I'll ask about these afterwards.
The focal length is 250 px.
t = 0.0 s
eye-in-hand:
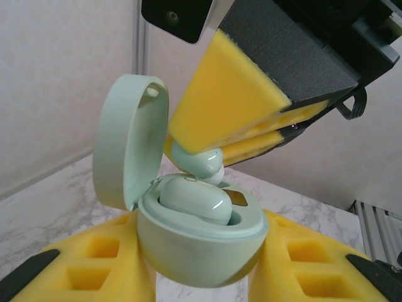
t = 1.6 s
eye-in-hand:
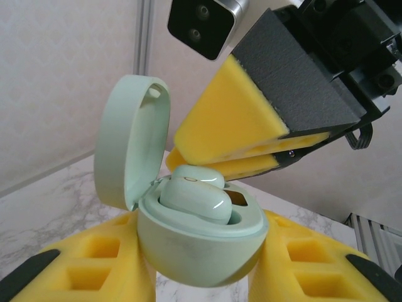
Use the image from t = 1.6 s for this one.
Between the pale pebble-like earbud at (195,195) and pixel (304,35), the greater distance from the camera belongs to pixel (304,35).
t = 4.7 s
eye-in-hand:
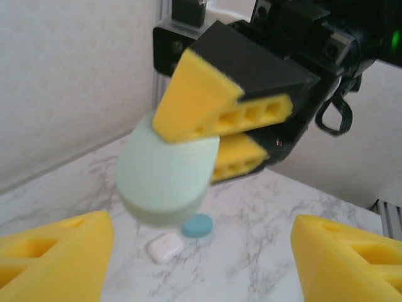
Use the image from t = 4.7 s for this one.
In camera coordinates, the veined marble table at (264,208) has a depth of 564 millimetres.
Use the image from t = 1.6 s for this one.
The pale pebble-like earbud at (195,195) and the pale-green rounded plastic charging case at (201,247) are 15 millimetres apart.
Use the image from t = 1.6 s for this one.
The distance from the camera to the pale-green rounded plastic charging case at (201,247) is 65 millimetres.
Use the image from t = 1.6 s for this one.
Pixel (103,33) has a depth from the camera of 620 millimetres.
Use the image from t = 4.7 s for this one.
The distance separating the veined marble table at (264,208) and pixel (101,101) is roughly 504 millimetres.
